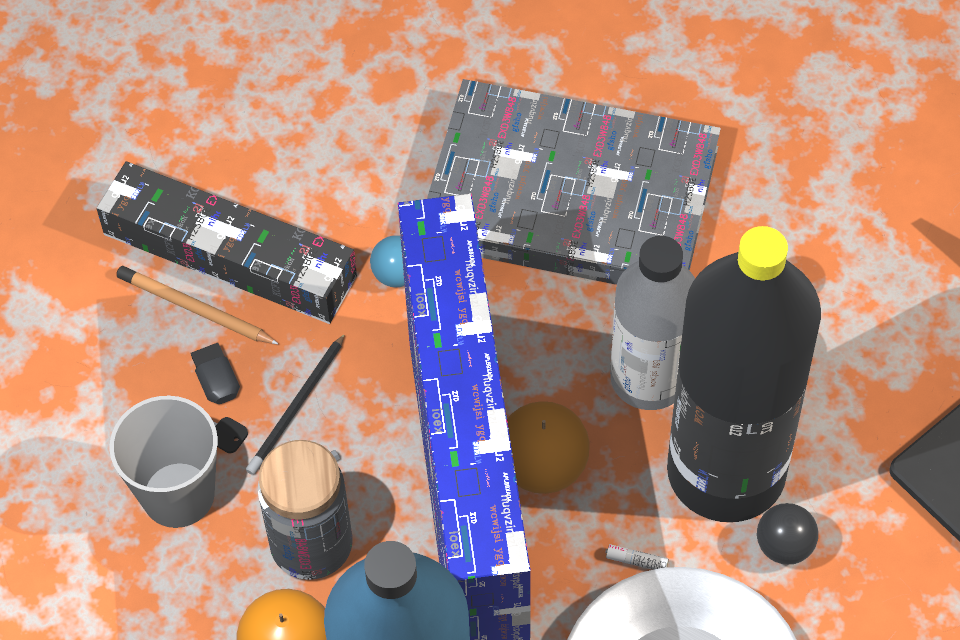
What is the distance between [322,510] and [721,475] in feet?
0.919

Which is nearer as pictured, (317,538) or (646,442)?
(317,538)

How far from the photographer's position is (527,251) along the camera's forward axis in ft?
6.010

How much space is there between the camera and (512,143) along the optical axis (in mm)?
1877

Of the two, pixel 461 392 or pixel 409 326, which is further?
pixel 409 326

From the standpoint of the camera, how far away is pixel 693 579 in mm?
1698

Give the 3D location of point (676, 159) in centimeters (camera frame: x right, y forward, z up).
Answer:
(15.3, 186.7, 12.5)

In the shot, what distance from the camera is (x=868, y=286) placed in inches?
72.37

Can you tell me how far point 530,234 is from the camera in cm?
183.5

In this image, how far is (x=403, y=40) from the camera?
196.1 centimetres

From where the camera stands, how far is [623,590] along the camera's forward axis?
169.3cm

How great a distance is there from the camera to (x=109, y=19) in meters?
1.976

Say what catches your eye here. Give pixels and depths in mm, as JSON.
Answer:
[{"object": "book", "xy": [573, 179], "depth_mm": 1859}, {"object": "ball", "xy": [388, 262], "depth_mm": 1813}]

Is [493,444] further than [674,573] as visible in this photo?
No

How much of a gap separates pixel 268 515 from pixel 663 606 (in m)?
0.288

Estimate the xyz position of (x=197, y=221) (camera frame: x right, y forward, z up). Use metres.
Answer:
(-0.215, 1.829, 0.075)

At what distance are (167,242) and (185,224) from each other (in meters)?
0.021

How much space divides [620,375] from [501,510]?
0.875 ft
